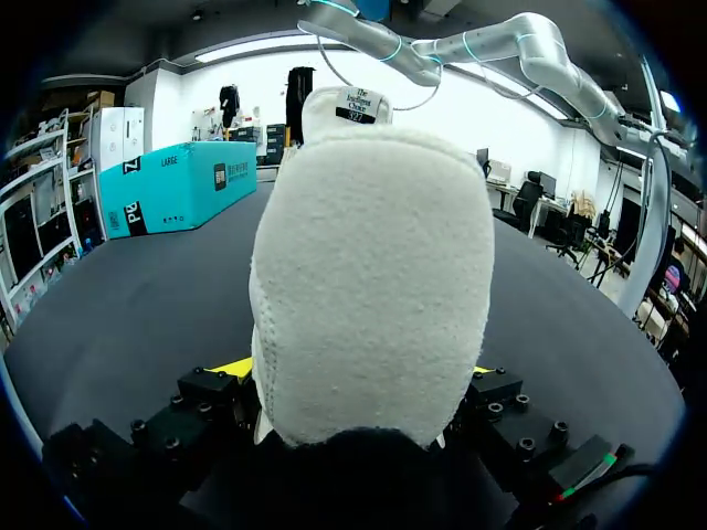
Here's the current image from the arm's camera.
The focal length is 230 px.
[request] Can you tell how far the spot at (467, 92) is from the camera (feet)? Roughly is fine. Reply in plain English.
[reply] I'd estimate 8 ft.
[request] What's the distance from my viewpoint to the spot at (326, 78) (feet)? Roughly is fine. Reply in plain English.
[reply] That's 8 ft.
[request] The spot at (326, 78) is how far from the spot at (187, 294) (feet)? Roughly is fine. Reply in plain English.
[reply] 11 ft
